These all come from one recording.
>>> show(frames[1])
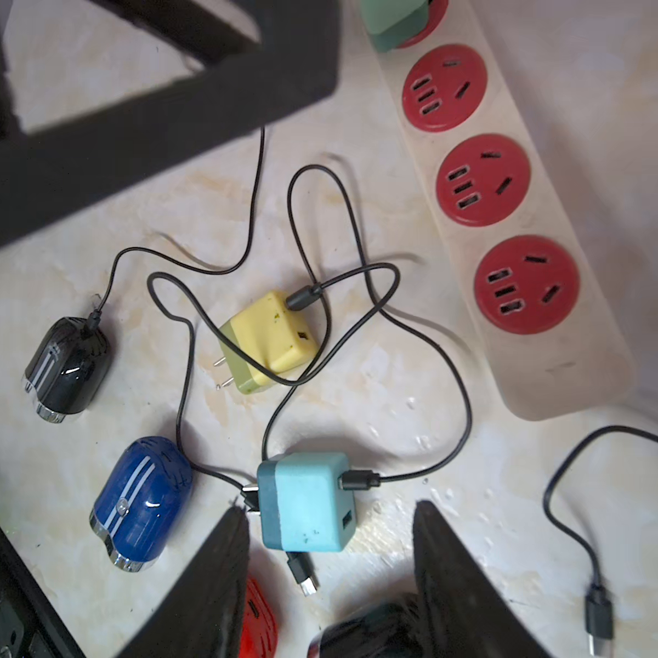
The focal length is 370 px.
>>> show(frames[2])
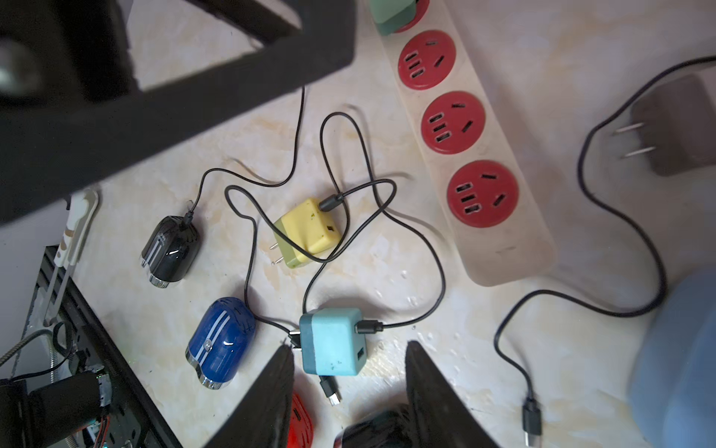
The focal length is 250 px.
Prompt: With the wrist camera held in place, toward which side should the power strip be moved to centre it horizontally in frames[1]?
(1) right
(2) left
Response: (2)

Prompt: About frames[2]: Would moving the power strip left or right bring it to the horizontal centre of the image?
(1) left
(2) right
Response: (1)

